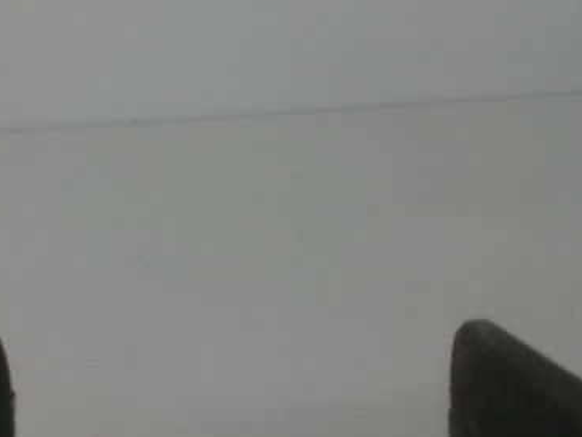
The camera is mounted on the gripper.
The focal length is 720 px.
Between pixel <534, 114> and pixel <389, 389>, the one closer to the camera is pixel <389, 389>.
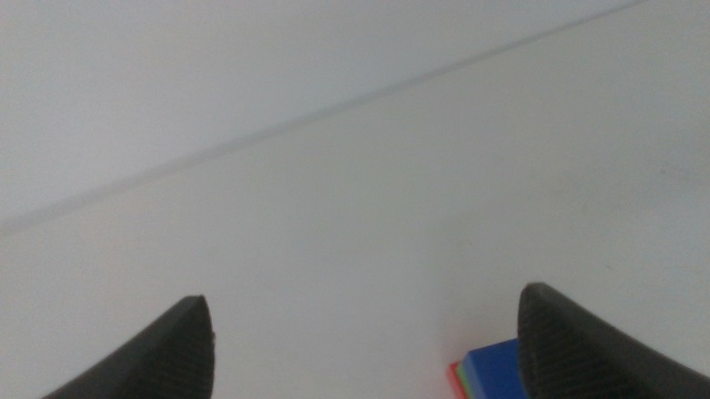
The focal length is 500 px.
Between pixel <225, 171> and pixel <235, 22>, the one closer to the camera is pixel <235, 22>.
